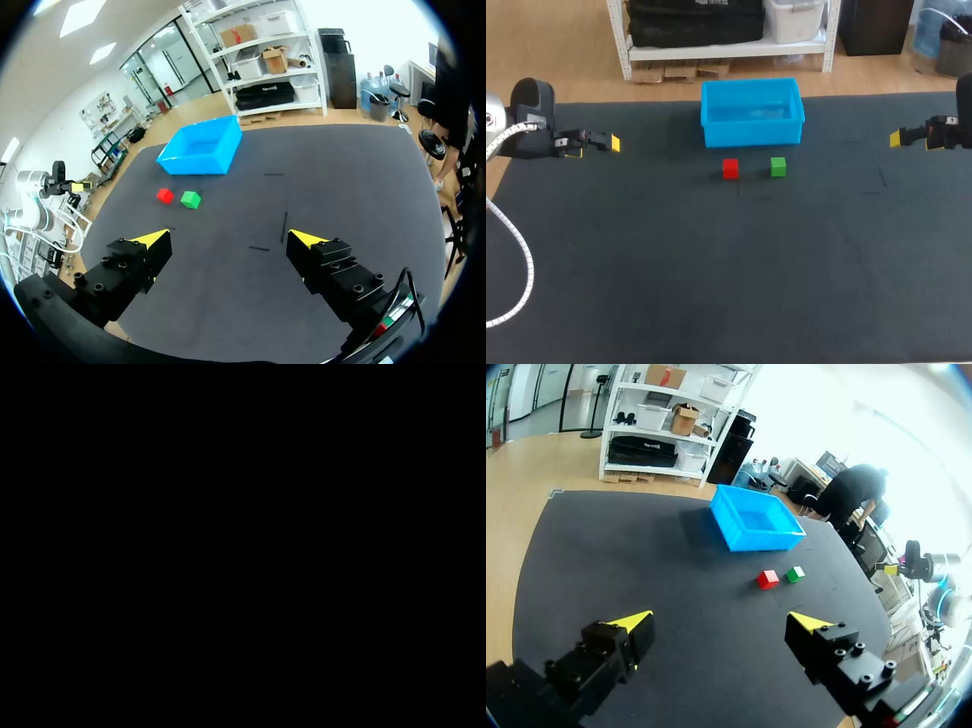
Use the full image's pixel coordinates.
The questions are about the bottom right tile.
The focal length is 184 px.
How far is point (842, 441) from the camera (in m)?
2.27
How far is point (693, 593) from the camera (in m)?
0.30
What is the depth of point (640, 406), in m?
1.04
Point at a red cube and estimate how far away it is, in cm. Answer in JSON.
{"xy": [768, 579], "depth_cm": 35.8}
